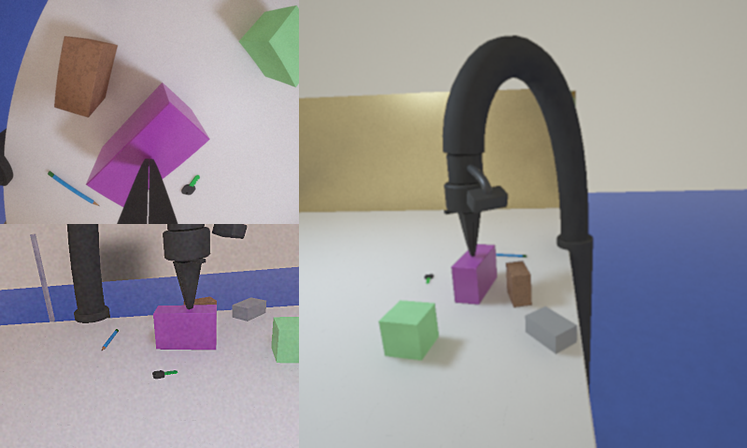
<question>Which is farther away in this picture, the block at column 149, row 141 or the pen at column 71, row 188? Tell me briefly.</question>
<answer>Farther: the pen</answer>
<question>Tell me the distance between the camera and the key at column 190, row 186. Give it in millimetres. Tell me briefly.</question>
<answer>235 millimeters.</answer>
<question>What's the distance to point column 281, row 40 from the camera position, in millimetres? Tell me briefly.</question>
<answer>The depth is 113 millimeters.</answer>
